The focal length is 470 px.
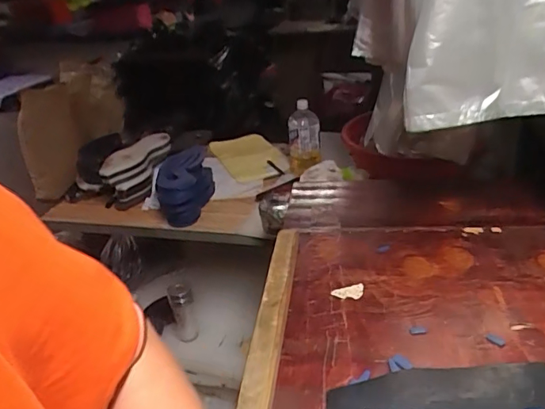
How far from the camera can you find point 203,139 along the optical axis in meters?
1.719

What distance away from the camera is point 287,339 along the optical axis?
1.903 ft

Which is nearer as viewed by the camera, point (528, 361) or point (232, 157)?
point (528, 361)

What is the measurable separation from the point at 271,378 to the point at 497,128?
2.942 ft

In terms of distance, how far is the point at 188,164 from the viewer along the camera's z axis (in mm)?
1315

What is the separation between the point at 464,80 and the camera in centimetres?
65.7

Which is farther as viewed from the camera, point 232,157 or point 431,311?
point 232,157

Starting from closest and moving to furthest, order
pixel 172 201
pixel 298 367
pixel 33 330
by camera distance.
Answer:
pixel 33 330
pixel 298 367
pixel 172 201

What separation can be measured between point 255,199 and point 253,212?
0.288ft

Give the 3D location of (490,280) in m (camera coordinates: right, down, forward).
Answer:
(0.303, 0.106, 0.638)

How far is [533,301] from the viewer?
0.594 m

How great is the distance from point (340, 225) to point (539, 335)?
358 mm

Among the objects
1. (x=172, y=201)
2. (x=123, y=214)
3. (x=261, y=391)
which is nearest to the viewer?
(x=261, y=391)

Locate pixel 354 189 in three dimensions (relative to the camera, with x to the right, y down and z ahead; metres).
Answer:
(0.167, -0.031, 0.948)

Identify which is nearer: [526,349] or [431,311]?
[526,349]

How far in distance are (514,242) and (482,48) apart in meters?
0.300

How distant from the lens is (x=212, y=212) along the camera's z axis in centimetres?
133.8

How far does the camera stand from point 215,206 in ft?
4.540

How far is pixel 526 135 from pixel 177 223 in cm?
85.8

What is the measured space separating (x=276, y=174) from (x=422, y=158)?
0.465m

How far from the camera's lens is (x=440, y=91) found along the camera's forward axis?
0.661 metres

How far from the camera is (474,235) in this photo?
741 millimetres

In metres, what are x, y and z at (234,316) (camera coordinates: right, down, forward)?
(-0.113, 0.338, 1.420)
